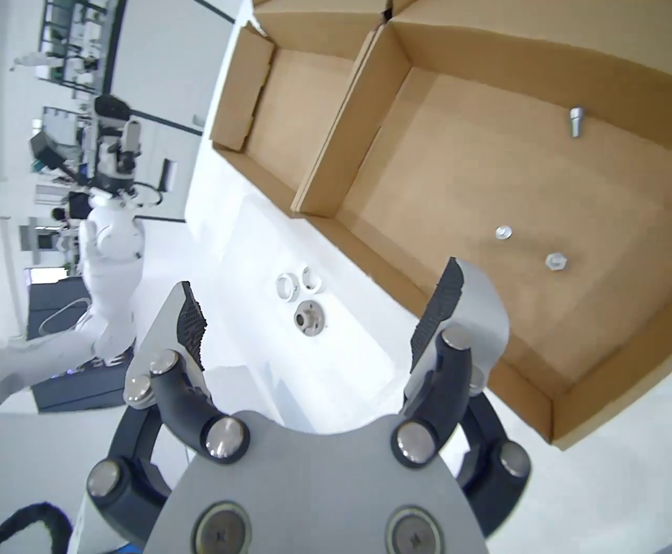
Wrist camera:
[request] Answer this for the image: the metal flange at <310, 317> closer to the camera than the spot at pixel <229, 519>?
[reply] No.
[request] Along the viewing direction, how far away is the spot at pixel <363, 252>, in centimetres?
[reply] ~29.8 cm.
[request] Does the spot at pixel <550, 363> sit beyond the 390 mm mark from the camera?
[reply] No.
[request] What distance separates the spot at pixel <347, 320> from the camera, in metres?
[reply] ~0.350 m.
